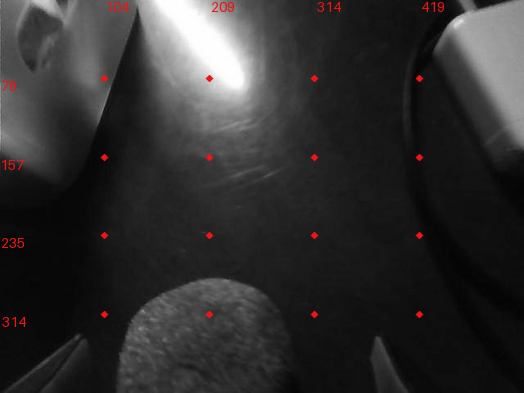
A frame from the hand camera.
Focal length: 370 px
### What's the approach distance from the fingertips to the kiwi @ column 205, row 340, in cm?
0.9 cm

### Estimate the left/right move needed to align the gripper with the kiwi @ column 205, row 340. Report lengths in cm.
Left by 0.9 cm

